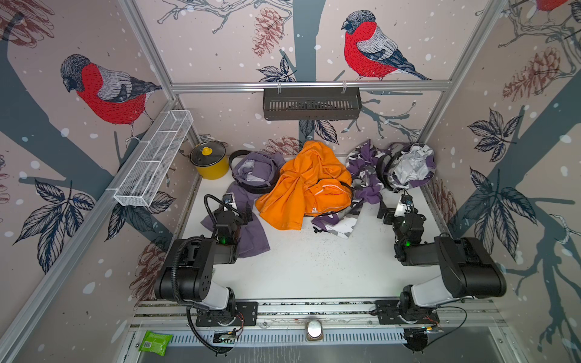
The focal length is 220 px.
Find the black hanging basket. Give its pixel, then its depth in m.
(287, 104), 1.082 m
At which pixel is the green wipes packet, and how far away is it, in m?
(153, 342), 0.688 m
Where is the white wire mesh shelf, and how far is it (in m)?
(151, 160), 0.791 m
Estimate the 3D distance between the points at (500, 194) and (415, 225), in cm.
29.5
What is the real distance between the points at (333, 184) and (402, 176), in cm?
35.8
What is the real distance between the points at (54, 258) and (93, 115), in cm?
38.1
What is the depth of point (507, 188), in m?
0.677
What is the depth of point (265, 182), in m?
1.013
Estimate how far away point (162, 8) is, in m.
0.753
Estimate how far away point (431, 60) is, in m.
0.888
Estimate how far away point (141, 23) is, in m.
0.759
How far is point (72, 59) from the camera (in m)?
0.568
